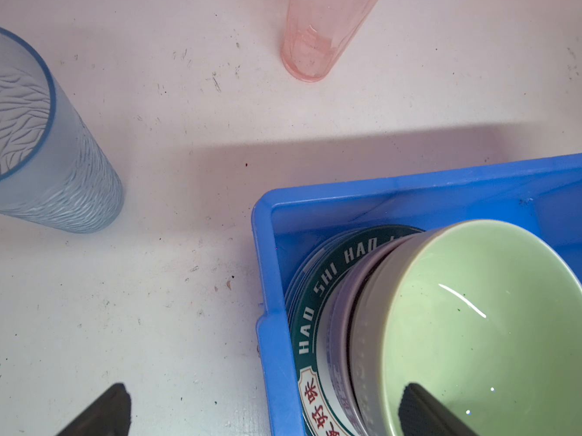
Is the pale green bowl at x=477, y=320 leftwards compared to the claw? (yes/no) No.
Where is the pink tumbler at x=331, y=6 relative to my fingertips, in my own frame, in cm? right by 5.7 / up by 13.7 / forward by 22.8
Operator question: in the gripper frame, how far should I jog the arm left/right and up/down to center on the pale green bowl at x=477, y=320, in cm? right by 15.5 / down by 5.8
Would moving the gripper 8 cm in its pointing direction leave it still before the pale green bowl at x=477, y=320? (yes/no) Yes.
